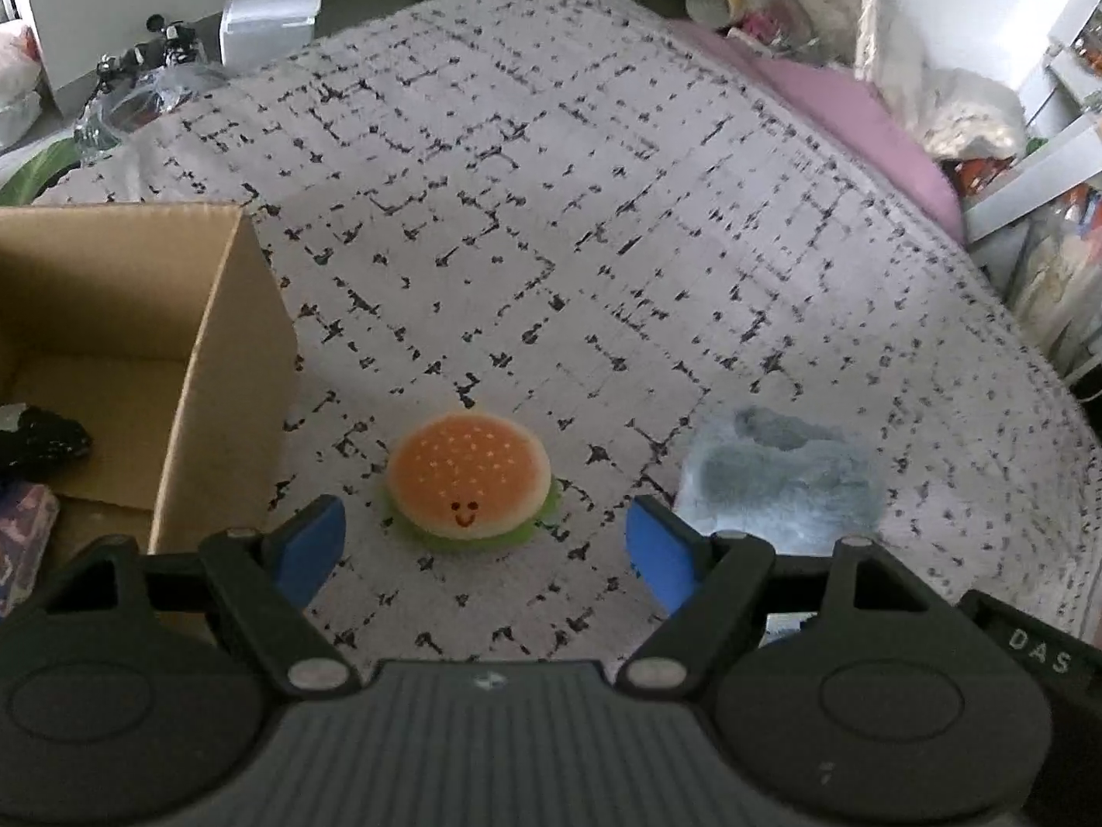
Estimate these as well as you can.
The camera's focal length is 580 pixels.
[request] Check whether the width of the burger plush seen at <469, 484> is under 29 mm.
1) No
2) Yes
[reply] 1
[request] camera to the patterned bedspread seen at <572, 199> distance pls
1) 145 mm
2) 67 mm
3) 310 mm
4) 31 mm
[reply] 3
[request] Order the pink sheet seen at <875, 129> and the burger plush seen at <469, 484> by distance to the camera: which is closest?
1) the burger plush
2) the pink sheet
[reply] 1
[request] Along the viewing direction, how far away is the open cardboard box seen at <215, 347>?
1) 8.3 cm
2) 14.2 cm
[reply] 2
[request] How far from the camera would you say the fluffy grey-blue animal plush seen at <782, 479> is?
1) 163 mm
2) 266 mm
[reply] 1
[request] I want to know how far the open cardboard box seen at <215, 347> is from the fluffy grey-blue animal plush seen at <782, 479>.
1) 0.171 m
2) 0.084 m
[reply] 1
